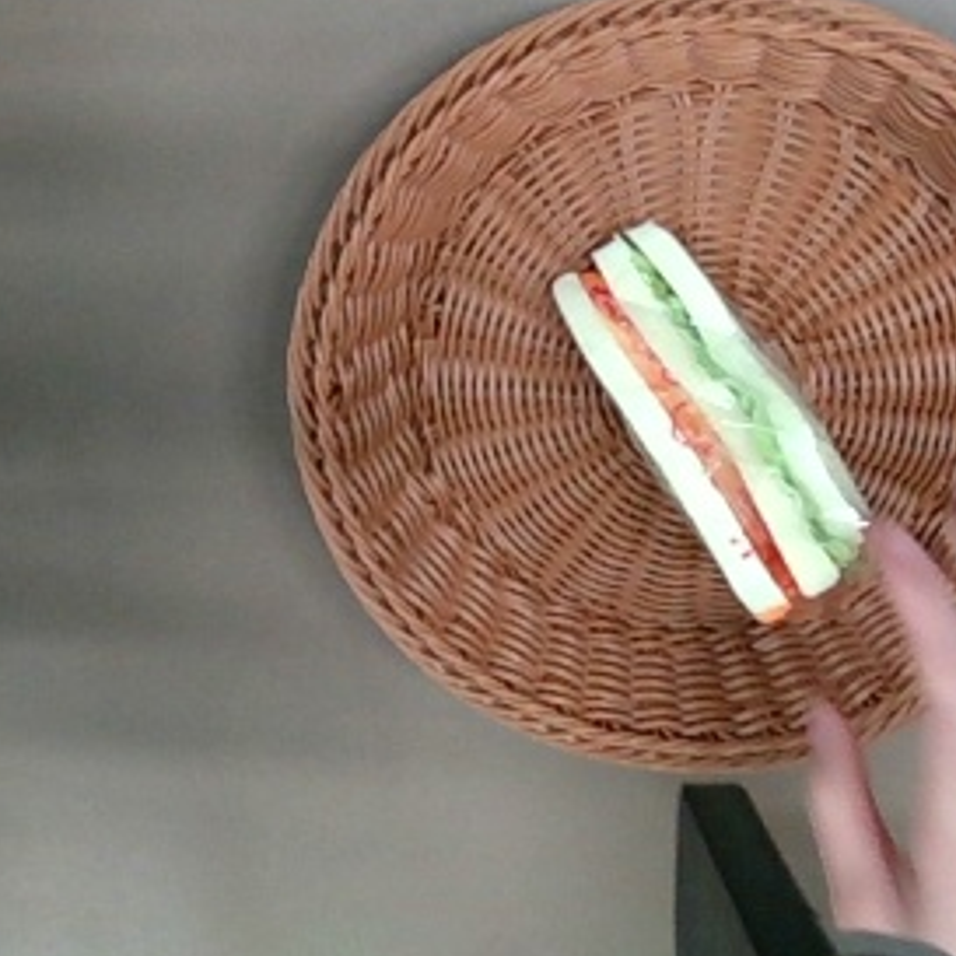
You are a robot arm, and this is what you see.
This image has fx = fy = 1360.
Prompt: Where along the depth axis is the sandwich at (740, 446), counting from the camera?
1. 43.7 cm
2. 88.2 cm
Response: 1

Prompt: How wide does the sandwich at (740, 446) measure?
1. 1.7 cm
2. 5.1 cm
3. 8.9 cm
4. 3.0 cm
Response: 2

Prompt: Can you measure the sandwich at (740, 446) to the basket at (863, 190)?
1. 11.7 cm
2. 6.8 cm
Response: 1

